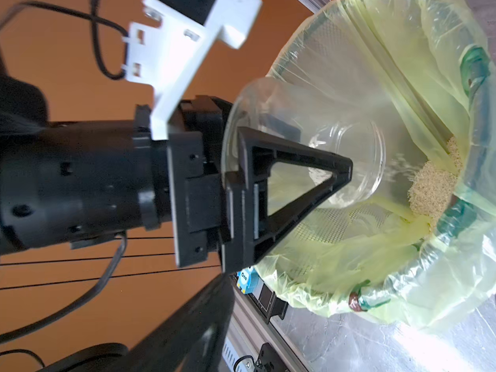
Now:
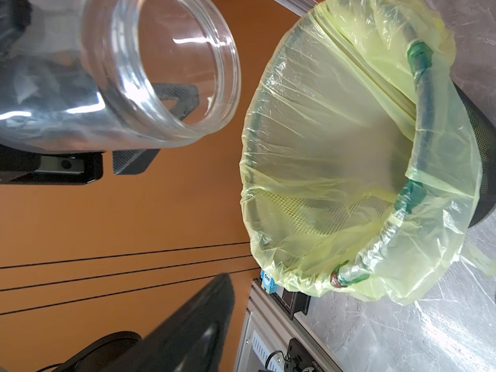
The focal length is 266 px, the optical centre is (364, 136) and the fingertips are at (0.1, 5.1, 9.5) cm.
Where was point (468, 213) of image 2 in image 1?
out of view
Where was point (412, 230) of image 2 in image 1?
[452, 256]
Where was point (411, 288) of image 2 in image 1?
[435, 317]
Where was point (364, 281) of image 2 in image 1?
[383, 305]
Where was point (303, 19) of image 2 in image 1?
[330, 6]
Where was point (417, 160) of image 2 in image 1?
[472, 179]
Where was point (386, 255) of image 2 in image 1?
[424, 282]
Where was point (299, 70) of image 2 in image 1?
[316, 60]
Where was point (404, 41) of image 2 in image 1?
[458, 43]
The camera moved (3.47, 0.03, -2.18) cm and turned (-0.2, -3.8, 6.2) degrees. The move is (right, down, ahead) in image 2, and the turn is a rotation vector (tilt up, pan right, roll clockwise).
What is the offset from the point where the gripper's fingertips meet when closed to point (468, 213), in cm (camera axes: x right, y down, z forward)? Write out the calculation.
Match in image 1: out of view, so can't triangulate
Depth ≈ 16.9 cm
Right of the camera ≈ 6.6 cm
Down from the camera ≈ 4.6 cm
From the fingertips = (right, down, depth) − fingertips = (6.6, 4.6, 16.9) − (0.1, 5.1, 9.5) = (6.5, -0.5, 7.4) cm
Is that point where the fingertips would close? no
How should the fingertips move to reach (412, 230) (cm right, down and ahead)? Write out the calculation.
Match in image 1: (452, 256)
Lens distortion: small
Corrected for the turn = (452, 256) rotated by (0.2, 3.8, -6.2) degrees = (485, 247)
Shift in x = 485 − 412 = 73 px
Pixels from centre = 485 − 364 = 121 px
Depth = (focal length × move right − pixels from centre × move ahead) / shift = (266 × 3.47 − 121 × (-2.18)) / 73 = (923.02 − (-263.78)) / 73 = 1186.8 / 73 = 16.3 cm
Right of the camera ≈ 2.9 cm
Down from the camera ≈ 5.4 cm
From the fingertips = (right, down, depth) − fingertips = (2.9, 5.4, 16.3) − (0.1, 5.1, 9.5) = (2.8, 0.3, 6.8) cm
Is that point where the fingertips would close? no
